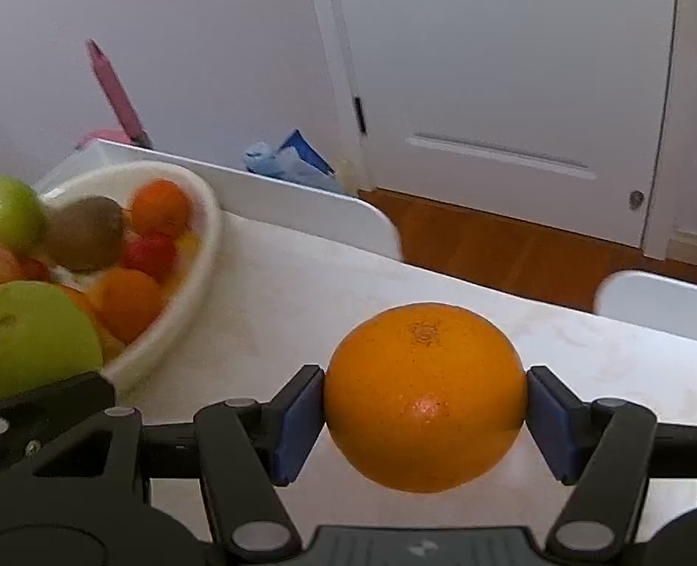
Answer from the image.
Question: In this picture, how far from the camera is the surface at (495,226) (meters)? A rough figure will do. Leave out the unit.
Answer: 1.38

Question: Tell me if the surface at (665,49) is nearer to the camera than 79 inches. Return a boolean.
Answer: true

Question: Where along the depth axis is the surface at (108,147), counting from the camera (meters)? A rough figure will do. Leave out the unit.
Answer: 0.39

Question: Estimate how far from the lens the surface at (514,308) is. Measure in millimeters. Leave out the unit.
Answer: 247

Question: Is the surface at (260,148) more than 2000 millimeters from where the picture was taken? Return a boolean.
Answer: false

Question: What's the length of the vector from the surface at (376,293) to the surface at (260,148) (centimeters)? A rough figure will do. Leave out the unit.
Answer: 72

